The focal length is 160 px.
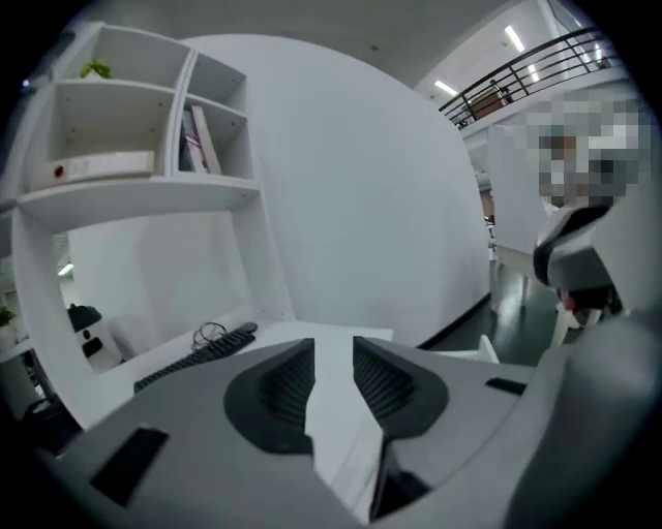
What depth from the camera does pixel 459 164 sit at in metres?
1.149

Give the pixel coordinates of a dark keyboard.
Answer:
[191,355]

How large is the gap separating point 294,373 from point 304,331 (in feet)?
1.454

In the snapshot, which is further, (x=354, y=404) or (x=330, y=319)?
(x=330, y=319)

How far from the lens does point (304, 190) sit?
2.507ft

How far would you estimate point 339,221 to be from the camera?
82.5 cm

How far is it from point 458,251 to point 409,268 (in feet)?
2.016

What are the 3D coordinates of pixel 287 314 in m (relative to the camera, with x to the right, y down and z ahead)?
(-0.172, 0.194, 0.559)

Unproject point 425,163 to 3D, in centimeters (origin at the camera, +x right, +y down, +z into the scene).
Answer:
(73.6, -79.3, 100.2)

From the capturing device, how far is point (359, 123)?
824 millimetres

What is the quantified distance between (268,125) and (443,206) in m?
1.347

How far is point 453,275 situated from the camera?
1.108 metres

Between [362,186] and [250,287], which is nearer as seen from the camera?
[250,287]

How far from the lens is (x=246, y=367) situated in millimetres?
61

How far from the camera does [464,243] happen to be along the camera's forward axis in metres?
1.151

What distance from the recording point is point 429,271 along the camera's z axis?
1.021 meters

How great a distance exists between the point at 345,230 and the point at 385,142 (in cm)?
73.0
